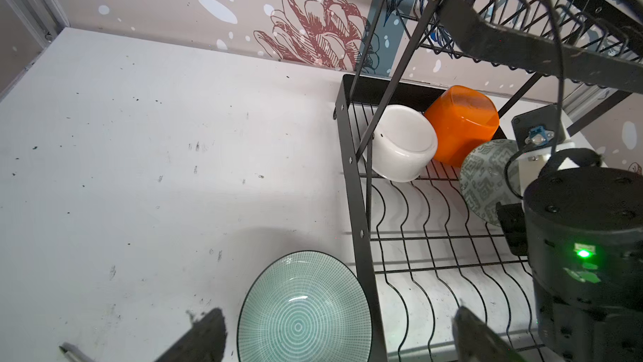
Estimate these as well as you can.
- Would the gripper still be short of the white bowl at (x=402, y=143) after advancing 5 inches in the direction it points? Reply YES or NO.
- YES
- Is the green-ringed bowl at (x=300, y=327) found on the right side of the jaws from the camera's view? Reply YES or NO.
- NO
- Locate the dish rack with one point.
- (x=361, y=232)
